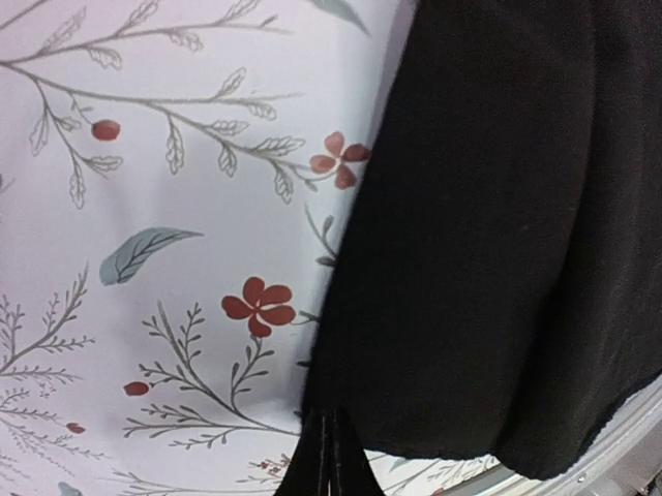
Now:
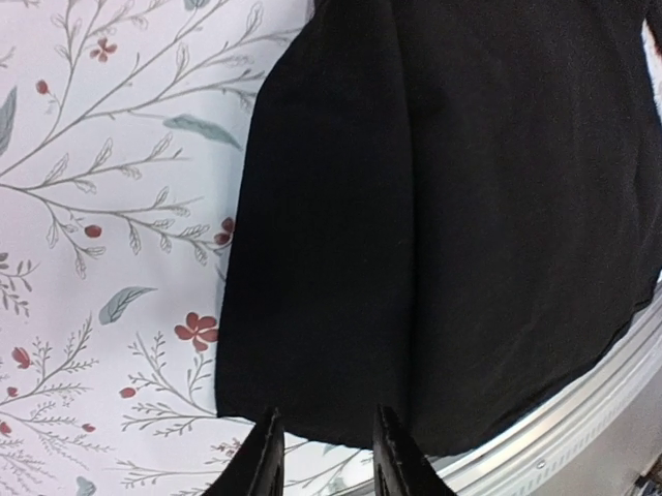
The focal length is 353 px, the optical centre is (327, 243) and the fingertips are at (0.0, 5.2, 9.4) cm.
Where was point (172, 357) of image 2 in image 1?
[211, 343]
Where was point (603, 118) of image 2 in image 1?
out of view
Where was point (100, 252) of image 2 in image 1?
[113, 166]
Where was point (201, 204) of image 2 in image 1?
[296, 103]
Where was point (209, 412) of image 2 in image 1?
[256, 422]
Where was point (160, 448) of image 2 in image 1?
[177, 462]
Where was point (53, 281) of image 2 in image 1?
[33, 210]
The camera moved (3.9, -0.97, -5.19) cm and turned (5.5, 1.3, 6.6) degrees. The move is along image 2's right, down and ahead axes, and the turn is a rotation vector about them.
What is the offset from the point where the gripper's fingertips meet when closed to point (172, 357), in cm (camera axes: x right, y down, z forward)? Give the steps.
In image 1: (211, 343)
Lens distortion: too large to triangulate
Depth by eye ≈ 14.4 cm
Right of the camera ≈ -7.0 cm
Down from the camera ≈ 5.2 cm
Offset = (right, down, depth) - fingertips = (-7.0, 5.2, 14.4) - (0.0, 5.2, 9.4) = (-7.0, 0.0, 5.0) cm
Between the fingers? no
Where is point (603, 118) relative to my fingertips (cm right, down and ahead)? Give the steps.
In image 1: out of view, so can't triangulate
Depth by eye ≈ 19.2 cm
Right of the camera ≈ 20.2 cm
Down from the camera ≈ -9.1 cm
Offset = (right, down, depth) - fingertips = (20.2, -9.1, 19.2) - (0.0, 5.2, 9.4) = (20.2, -14.3, 9.8) cm
Between the fingers? no
